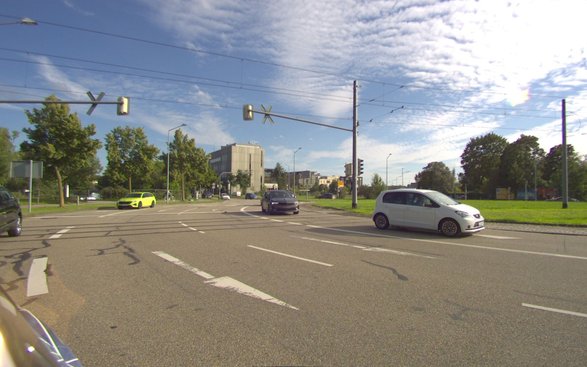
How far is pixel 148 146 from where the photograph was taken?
36.3m

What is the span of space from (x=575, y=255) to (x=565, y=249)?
2.11 feet

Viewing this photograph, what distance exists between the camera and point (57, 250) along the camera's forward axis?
7.77 m

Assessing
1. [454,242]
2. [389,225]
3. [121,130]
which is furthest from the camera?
[121,130]

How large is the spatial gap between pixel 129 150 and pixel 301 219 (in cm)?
2710

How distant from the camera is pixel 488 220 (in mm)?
13001

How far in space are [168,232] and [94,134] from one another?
780 inches

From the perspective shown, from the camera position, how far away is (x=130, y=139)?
36096 mm

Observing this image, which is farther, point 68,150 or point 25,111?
point 68,150

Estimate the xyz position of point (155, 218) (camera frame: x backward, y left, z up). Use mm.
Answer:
(-17131, 7494, -1983)

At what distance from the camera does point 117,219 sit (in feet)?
56.2

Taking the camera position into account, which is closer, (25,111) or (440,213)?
(440,213)

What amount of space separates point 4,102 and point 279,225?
13648 mm

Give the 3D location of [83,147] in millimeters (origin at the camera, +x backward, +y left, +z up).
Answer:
(-25403, 17073, 2830)

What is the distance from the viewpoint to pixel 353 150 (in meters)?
20.8

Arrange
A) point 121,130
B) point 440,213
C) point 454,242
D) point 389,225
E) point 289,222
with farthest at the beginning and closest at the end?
point 121,130
point 289,222
point 389,225
point 440,213
point 454,242

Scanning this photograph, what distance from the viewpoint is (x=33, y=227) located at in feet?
42.6

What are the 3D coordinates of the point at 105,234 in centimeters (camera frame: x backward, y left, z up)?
(-1029, 618, -171)

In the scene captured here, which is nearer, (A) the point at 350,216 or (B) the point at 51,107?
(A) the point at 350,216

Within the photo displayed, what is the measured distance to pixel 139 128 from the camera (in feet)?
122

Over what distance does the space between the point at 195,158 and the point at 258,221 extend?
32485 mm

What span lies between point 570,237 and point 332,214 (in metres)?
11.0

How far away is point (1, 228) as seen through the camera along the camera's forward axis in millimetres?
8684
